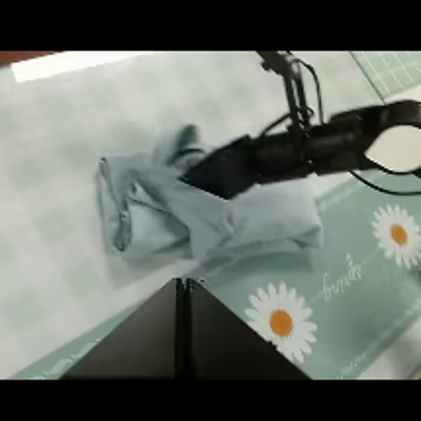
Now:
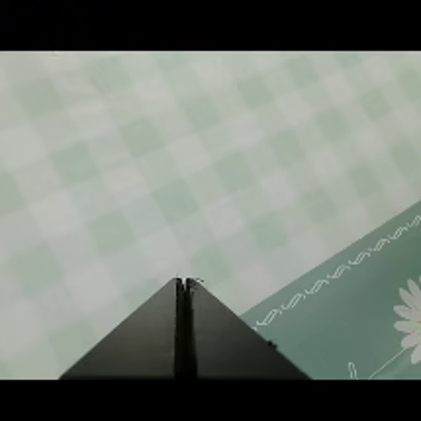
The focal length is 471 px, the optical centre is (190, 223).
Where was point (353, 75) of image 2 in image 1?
[212, 122]
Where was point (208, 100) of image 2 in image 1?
[83, 142]
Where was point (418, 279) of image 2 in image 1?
[266, 287]
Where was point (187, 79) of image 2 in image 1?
[64, 125]
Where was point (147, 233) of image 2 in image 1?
[24, 252]
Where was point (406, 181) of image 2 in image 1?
[257, 207]
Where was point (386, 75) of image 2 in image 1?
[241, 122]
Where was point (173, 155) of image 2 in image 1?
[50, 187]
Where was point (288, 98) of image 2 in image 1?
[154, 140]
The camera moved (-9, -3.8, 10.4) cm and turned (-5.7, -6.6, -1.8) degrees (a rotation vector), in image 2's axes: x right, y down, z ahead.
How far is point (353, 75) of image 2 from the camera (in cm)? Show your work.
In image 1: (212, 122)
Lens distortion: small
Corrected for the turn = (212, 122) rotated by (5.7, 6.6, 1.8) degrees = (272, 72)
Parallax in x = 272 - 353 = -81 px
Pixels from centre = 272 - 190 = 82 px
Depth = (focal length * move right - pixels from centre * move ahead) / parallax = (471 * (-9) - 82 * 10.4) / (-81) = (-4239 - 852.8) / (-81) = -5091.8 / (-81) = 62.9 cm
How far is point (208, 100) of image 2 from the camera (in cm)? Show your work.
In image 1: (83, 142)
Lens distortion: small
Corrected for the turn = (83, 142) rotated by (5.7, 6.6, 1.8) degrees = (140, 92)
Parallax in x = 140 - 208 = -68 px
Pixels from centre = 140 - 190 = -50 px
Depth = (focal length * move right - pixels from centre * move ahead) / parallax = (471 * (-9) - (-50) * 10.4) / (-68) = (-4239 - (-520)) / (-68) = -3719 / (-68) = 54.7 cm
